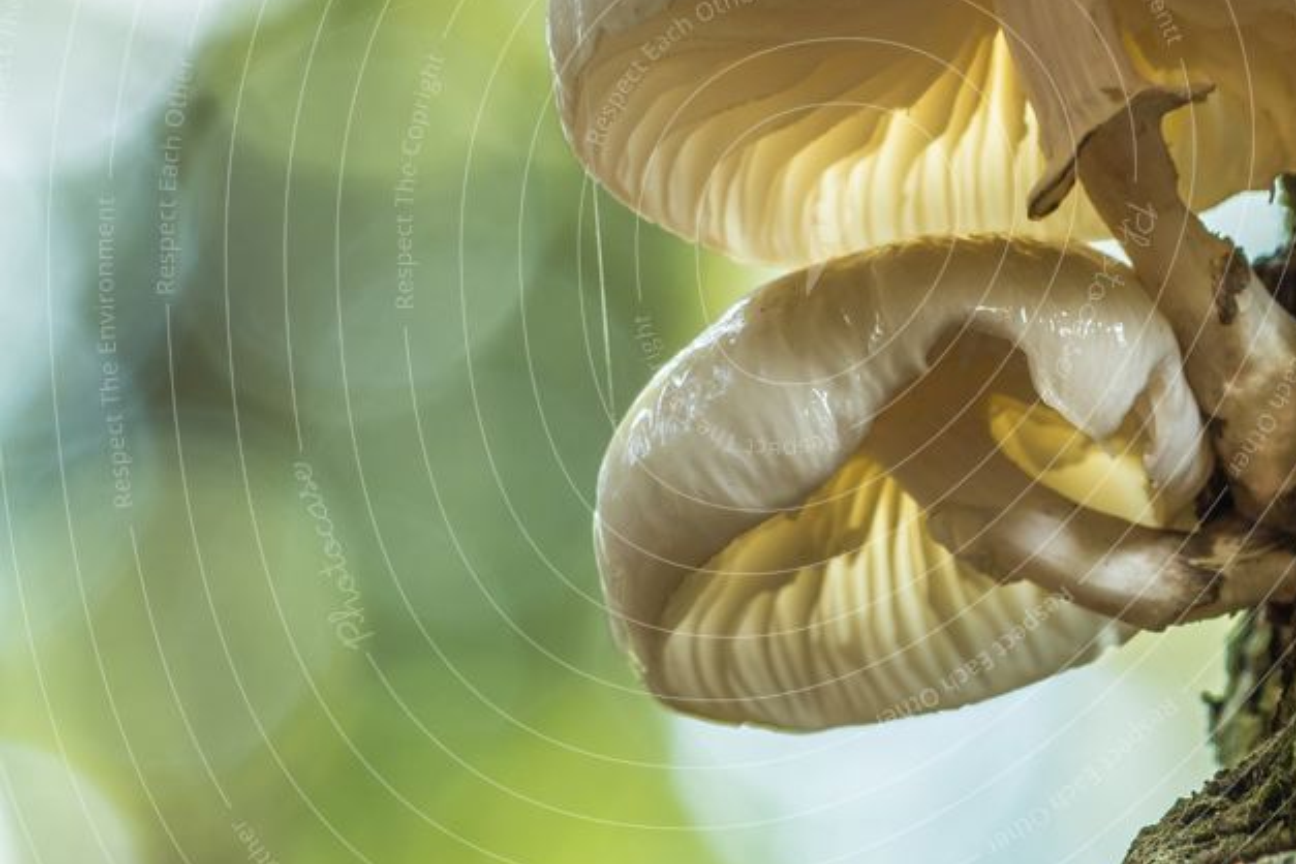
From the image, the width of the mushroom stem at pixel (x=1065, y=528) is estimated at 0.6 centimeters.
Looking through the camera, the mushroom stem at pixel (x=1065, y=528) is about 15.6 centimeters away.
